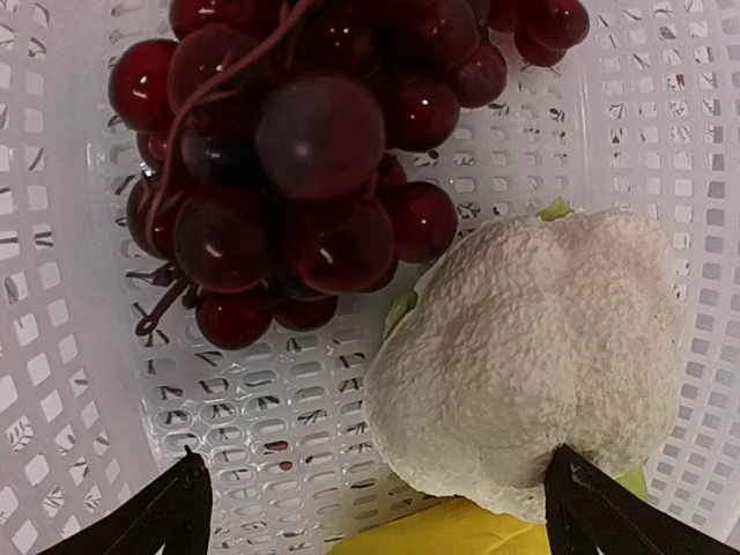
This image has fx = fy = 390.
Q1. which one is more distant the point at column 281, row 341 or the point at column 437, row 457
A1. the point at column 281, row 341

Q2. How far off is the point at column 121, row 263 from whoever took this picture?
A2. ~105 millimetres

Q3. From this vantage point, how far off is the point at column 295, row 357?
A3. ~129 millimetres

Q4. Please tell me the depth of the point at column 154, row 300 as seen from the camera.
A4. ~110 millimetres

